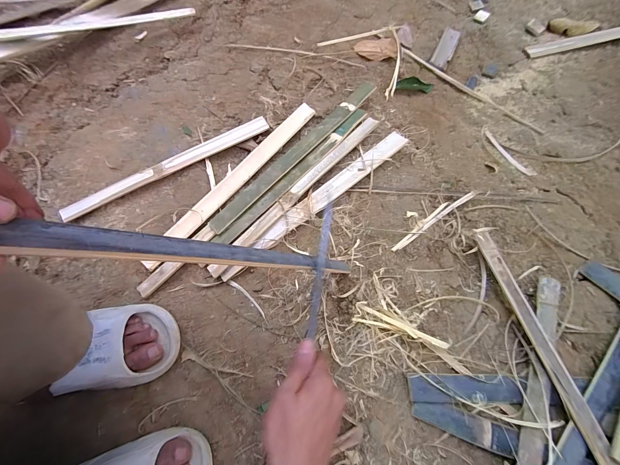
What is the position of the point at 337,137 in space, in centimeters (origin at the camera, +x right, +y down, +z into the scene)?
(5.0, -17.6, 51.6)

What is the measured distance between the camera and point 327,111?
0.550m

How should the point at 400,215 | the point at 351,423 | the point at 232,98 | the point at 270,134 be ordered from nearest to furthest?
the point at 351,423 → the point at 400,215 → the point at 270,134 → the point at 232,98

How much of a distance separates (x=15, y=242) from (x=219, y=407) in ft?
1.184

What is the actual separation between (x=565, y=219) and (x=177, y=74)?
31.94 inches

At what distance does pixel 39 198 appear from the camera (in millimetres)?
535

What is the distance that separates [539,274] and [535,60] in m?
0.457

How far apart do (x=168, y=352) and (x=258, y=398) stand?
14.8 centimetres

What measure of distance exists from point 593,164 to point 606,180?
35 millimetres

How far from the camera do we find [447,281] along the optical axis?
44.3cm

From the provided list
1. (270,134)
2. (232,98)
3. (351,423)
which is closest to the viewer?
(351,423)

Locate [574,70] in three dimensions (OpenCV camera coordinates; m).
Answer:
(0.542, -0.333, 0.571)

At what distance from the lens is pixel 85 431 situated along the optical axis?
403mm

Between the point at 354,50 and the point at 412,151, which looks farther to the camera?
the point at 354,50

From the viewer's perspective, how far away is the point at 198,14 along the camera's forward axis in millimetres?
695

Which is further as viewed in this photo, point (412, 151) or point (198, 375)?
point (412, 151)

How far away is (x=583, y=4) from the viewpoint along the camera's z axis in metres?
0.624

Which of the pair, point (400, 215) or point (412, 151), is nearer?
point (400, 215)

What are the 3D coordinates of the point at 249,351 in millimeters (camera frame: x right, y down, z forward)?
(-93, 183, 431)

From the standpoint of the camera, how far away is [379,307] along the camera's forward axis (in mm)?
420

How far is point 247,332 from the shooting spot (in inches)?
17.26

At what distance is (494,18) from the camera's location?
24.73 inches

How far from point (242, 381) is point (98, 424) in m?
0.212
